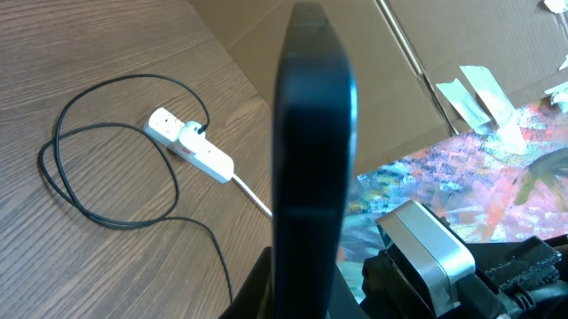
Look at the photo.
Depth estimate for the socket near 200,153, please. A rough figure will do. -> 593 mm
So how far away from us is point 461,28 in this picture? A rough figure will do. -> 729 mm
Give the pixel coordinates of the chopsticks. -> I can't see the chopsticks here.
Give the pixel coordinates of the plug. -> 191,136
